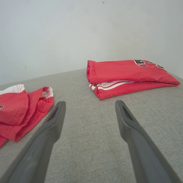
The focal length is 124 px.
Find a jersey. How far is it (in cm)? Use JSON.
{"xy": [128, 76], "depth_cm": 28.4}
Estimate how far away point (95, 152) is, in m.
0.177
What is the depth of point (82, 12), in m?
0.490
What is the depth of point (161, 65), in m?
0.696
